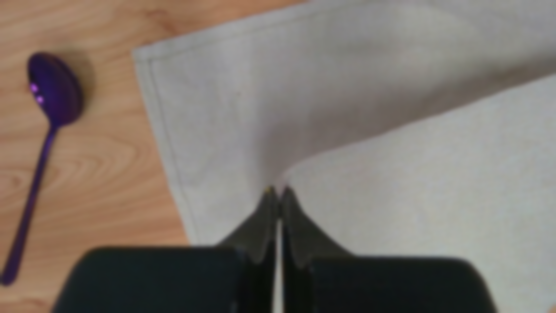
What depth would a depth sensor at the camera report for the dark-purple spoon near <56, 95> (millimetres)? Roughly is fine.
188
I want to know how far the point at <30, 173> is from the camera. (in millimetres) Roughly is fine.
224
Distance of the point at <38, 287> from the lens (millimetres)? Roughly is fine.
249
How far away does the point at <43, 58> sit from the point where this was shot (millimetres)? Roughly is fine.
179
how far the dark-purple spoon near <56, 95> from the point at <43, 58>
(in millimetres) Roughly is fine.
23
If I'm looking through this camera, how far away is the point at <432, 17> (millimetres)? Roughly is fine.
192
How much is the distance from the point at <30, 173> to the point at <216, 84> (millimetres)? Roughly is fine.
169
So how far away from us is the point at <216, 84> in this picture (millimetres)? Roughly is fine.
204
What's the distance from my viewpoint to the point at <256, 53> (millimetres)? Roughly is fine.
199
